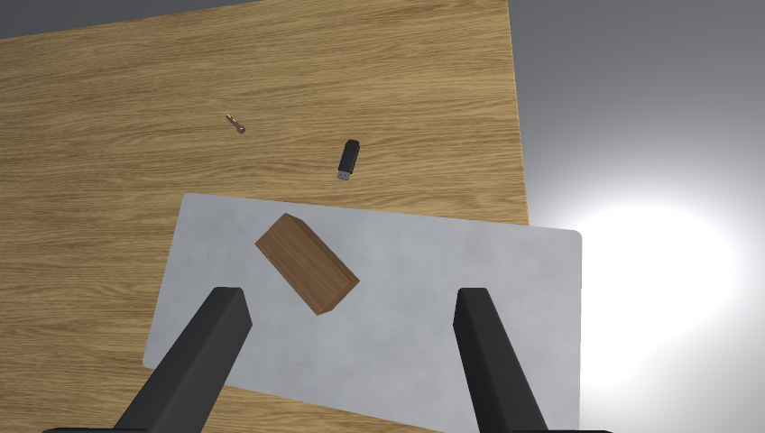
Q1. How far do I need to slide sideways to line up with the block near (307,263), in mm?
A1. Around 66 mm to the left.

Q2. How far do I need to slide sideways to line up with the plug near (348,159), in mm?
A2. Around 32 mm to the left.

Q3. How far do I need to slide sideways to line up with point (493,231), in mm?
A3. Around 128 mm to the right.

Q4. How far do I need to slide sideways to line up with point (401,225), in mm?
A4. Around 31 mm to the right.

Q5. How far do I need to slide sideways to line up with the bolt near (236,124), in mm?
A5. Around 181 mm to the left.

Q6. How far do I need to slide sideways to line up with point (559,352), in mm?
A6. Around 183 mm to the right.

